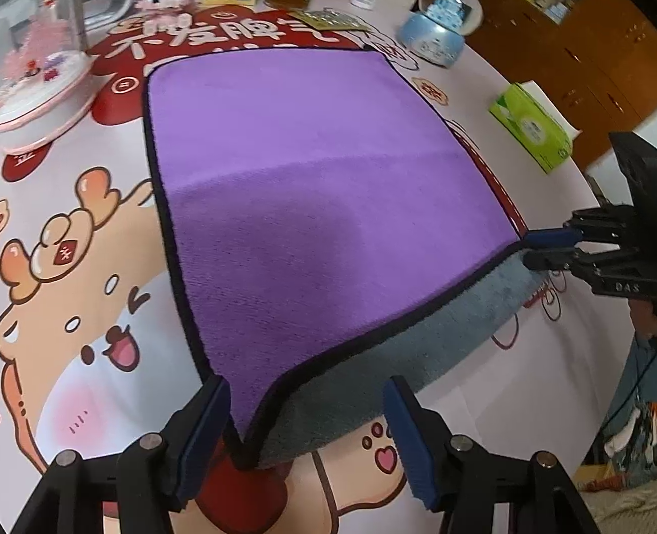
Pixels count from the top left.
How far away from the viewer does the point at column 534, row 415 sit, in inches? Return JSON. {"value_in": 7.5}
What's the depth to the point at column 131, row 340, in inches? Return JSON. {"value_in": 5.1}
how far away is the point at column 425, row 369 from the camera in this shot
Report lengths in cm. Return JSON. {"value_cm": 15.5}
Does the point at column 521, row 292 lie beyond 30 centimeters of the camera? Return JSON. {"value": false}
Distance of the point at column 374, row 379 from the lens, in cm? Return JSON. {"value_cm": 14.5}
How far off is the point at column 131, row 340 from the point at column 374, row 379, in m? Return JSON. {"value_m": 0.126}
